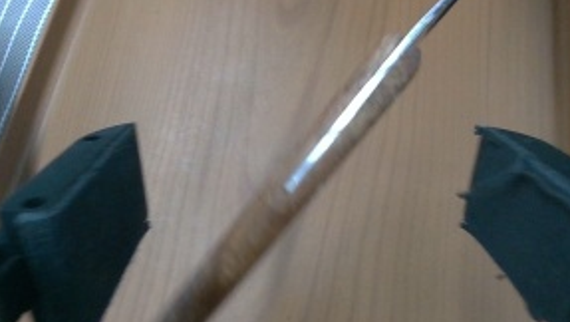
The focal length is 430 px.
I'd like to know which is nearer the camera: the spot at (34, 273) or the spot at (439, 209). the spot at (34, 273)
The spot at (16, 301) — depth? 2.7 in
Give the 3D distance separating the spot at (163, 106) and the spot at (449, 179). 5.5 in
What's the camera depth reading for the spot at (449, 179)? 7.7 in
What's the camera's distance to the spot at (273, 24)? 9.1 in
